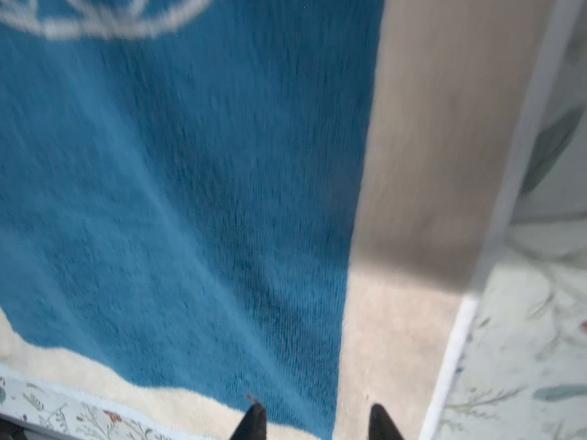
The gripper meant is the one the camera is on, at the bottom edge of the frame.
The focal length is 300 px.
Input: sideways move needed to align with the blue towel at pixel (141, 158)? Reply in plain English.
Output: With respect to the gripper tips, the lateral displacement of the blue towel is 73 mm left.
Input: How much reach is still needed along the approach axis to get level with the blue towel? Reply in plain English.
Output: The axial distance from the jaws to the blue towel is 69 mm.
